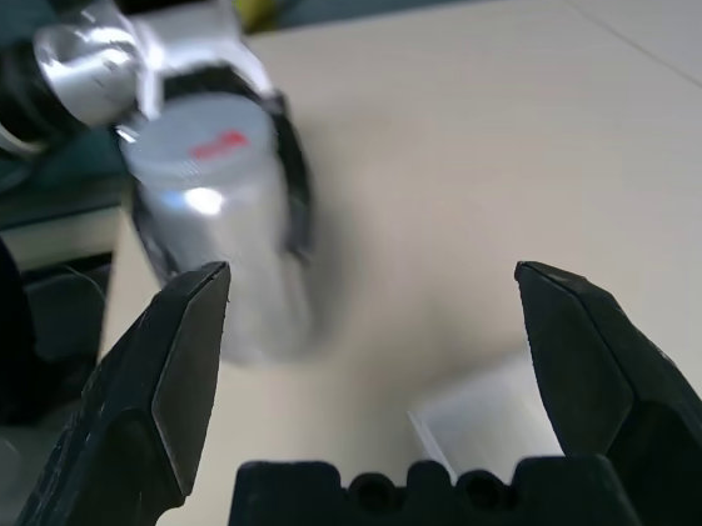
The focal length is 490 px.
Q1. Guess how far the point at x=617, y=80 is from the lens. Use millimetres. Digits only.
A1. 536

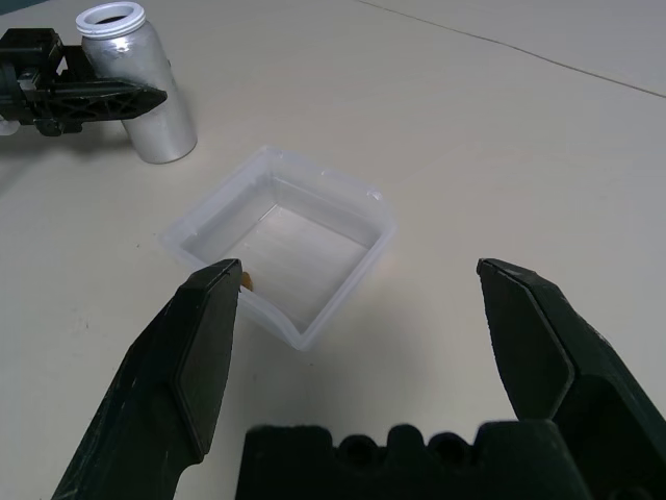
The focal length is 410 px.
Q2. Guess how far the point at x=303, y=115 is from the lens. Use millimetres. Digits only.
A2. 387

